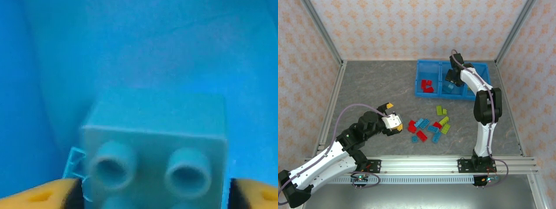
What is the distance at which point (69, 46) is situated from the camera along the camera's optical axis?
0.612 feet

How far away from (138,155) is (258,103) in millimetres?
106

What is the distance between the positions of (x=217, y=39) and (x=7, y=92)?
104 mm

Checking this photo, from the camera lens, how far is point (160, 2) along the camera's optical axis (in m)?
0.175

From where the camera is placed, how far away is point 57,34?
7.36 inches

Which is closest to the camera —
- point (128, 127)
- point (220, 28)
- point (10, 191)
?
point (128, 127)

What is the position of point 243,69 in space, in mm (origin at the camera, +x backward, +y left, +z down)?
(-170, -53, -18)

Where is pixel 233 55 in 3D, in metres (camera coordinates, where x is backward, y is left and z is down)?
(-0.170, -0.048, -0.025)

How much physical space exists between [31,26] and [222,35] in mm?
104

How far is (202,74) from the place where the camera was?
0.571 ft

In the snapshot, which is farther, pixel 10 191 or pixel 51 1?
pixel 51 1

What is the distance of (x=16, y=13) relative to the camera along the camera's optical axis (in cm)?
18.0

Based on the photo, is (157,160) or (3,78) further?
(3,78)

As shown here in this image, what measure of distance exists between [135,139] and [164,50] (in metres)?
0.103

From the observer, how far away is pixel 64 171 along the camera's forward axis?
18.9 cm

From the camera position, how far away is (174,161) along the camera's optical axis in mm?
78

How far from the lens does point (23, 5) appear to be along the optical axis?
18.7cm

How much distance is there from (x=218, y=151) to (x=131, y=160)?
0.065 feet

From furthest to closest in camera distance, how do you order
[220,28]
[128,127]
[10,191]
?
[220,28] → [10,191] → [128,127]

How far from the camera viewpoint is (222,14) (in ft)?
0.555

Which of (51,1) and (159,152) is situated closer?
(159,152)

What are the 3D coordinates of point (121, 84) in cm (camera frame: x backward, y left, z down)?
(-18.3, 0.9, -1.1)
